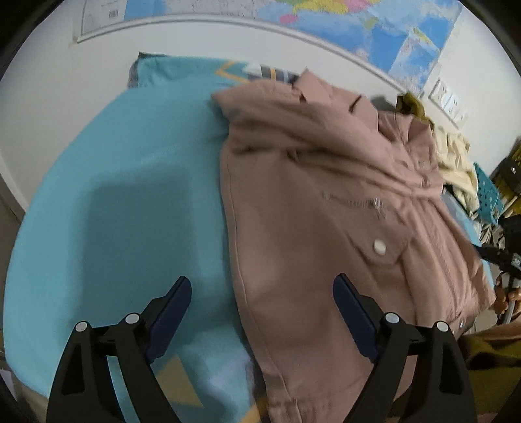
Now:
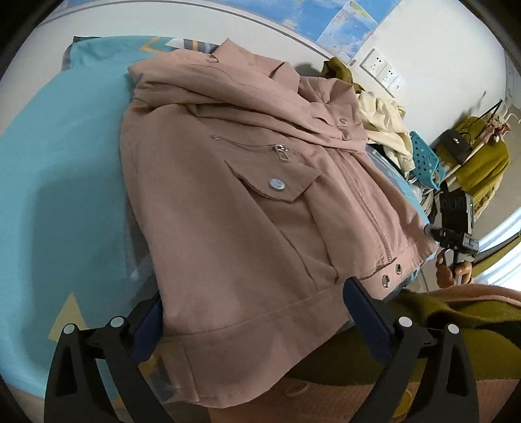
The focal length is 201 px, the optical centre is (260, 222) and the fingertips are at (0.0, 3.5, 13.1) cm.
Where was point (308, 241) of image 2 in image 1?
[403, 306]
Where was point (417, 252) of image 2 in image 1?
[478, 304]
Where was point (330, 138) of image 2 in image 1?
[414, 186]
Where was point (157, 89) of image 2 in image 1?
[256, 129]
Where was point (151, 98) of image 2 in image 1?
[250, 139]
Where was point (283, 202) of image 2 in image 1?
[385, 267]
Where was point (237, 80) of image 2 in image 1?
[331, 124]
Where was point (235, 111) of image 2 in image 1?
[332, 158]
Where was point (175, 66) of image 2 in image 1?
[268, 103]
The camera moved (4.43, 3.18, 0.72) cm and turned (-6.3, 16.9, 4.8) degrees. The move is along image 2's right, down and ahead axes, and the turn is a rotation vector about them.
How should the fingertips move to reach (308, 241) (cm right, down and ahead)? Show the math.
In image 1: (403, 306)
Lens distortion: too large to triangulate
Depth by eye ≈ 16.2 cm
Right of the camera = (x - centre x) · depth / focal length = (308 - 260) · 16.2 / 201 = 3.9 cm
Down from the camera = (y - centre y) · depth / focal length = (241 - 222) · 16.2 / 201 = 1.5 cm
From the fingertips = (right, down, depth) - fingertips = (3.9, 1.5, 16.2) - (0.0, 3.5, 13.1) = (3.9, -2.0, 3.1) cm
Is that point where the fingertips would close? no
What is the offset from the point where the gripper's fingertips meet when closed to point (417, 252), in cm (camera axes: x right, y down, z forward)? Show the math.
In image 1: (478, 304)
Lens distortion: too large to triangulate
Depth by eye ≈ 23.7 cm
Right of the camera ≈ 24.2 cm
Down from the camera ≈ 4.7 cm
From the fingertips = (right, down, depth) - fingertips = (24.2, 4.7, 23.7) - (0.0, 3.5, 13.1) = (24.2, 1.2, 10.6) cm
Is that point where the fingertips would close? no
